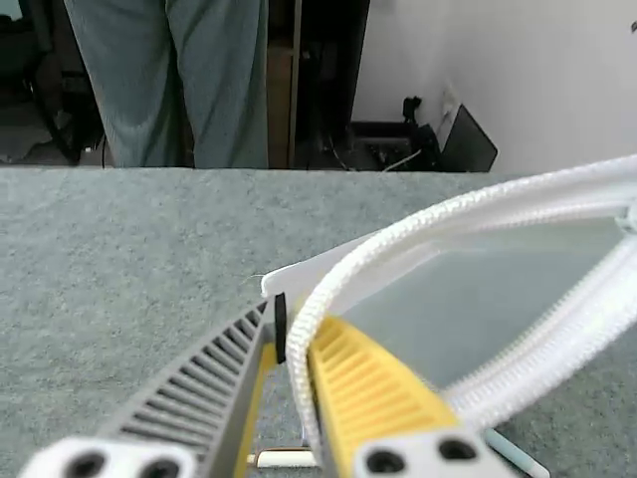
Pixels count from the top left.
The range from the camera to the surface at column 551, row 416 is 38.3 cm.
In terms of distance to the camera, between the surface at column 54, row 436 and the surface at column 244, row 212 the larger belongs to the surface at column 244, row 212.
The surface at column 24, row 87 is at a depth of 137.6 cm.
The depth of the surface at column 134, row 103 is 96.3 cm.
